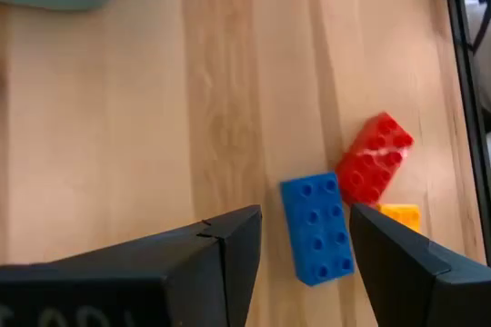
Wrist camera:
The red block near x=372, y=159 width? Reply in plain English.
My estimate is 1.3 in.

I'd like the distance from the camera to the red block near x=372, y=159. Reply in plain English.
Somewhere near 7.6 in.

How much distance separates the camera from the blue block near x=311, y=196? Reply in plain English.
Close to 6.8 in.

